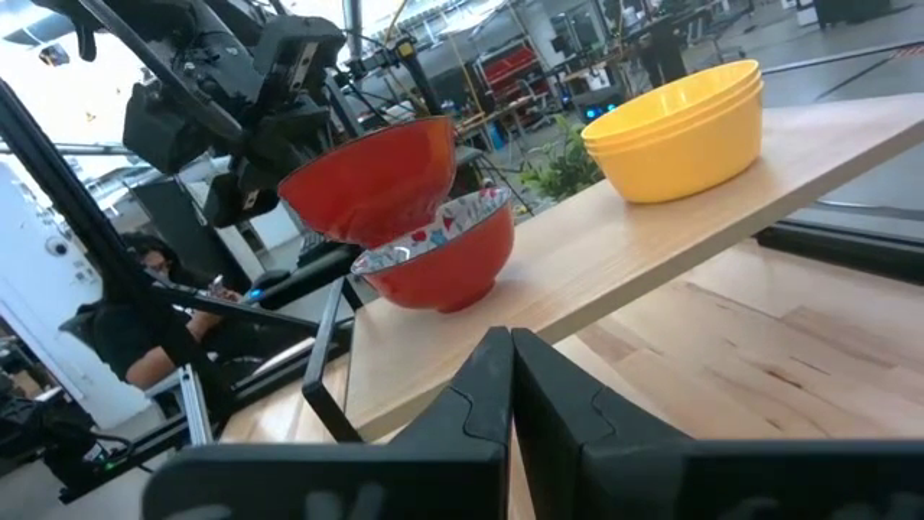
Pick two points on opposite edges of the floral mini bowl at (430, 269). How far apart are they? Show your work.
Real size ~ 9.3 cm
Edge pixels: (385, 298), (512, 221)
Size in the image = sqrt((512 - 385)**2 + (298 - 221)**2) = 149 px
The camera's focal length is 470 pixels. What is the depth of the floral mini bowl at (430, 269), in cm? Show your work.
Depth = focal length * real size / size in the image = 470 * 9.3 / 149 = 29.3 cm
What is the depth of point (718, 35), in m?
3.60
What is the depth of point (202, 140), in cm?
31.7
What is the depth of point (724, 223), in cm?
25.9
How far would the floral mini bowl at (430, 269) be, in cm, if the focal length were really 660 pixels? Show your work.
Depth = focal length * real size / size in the image = 660 * 9.3 / 149 = 41.2 cm
